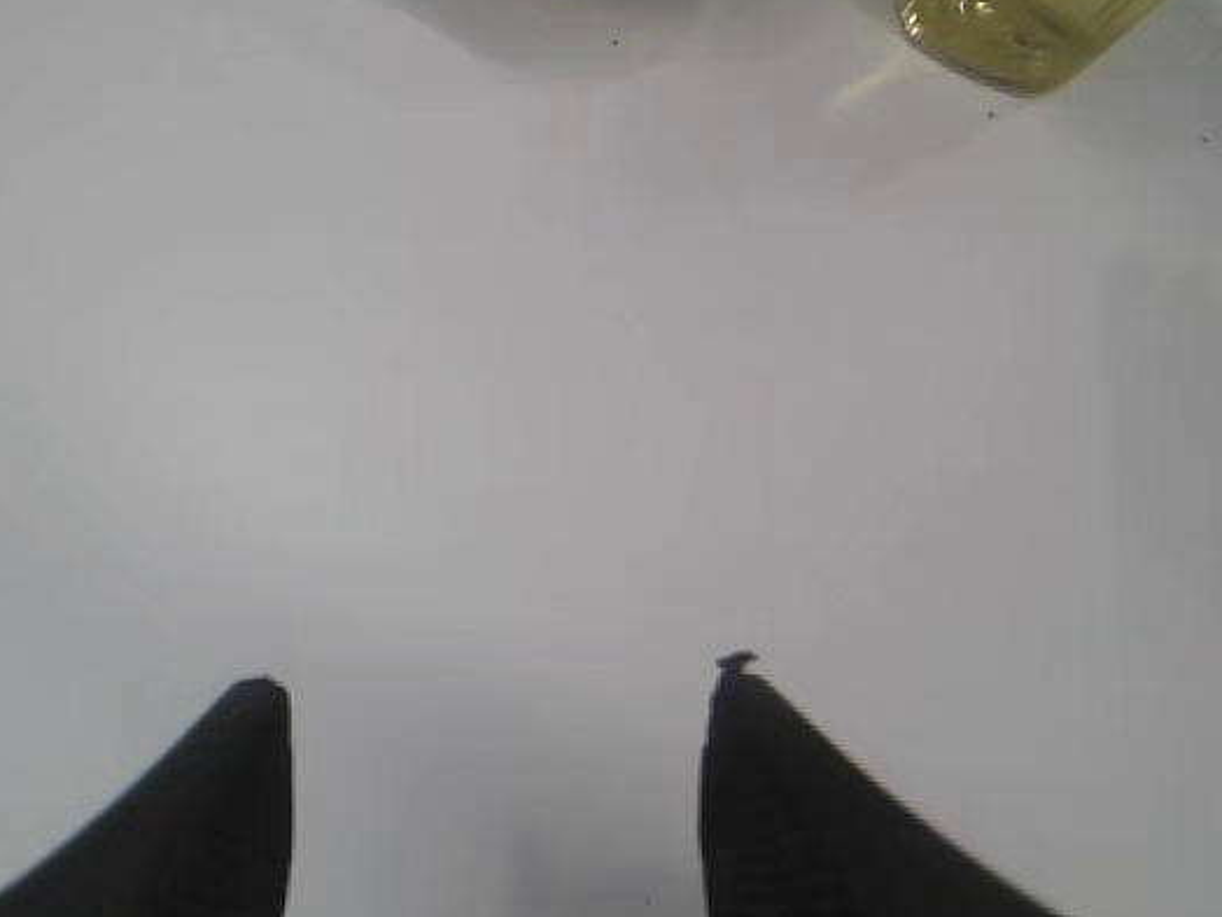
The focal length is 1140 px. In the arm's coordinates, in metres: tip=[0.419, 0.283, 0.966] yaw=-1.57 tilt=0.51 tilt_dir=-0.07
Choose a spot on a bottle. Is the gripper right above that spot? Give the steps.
Bottle: at (1017, 10)
Going straight down, the gripper lands at: (459, 669)
Error right in the picture ≈ 0.155 m
Error up in the picture ≈ 0.187 m
Picture right, in the arm's axes = (cos(yaw), sin(yaw)) = (cos(-1.57), sin(-1.57)) = (0.001, -1.000)
Picture up, in the arm's axes = (-sin(yaw), cos(yaw)) = (1.000, 0.001)
Move = error right × picture right + error up × picture up = 0.155 × (0.001, -1.000) + 0.187 × (1.000, 0.001) = (0.187, -0.155) m
Target = tip + move = (0.419, 0.283) + (0.187, -0.155) = (0.606, 0.128) m
Length of the move = √(0.187² + (-0.155)²) = 0.243 m
Lined up (within 0.02 m)? 0.243 ≥ 0.02, so no
